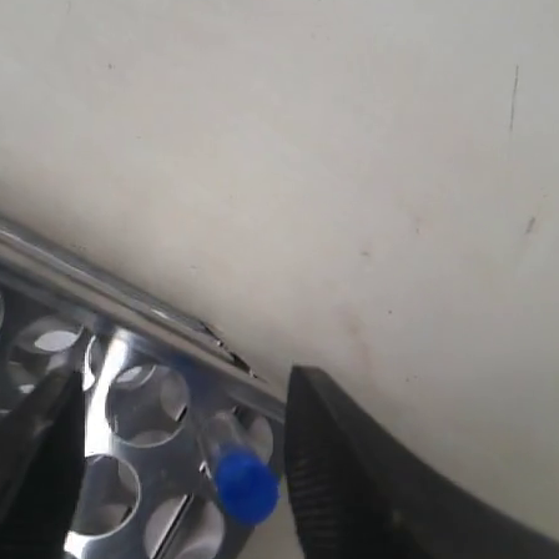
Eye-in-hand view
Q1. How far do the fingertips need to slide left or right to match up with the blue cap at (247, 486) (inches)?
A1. right: 0.5 inches

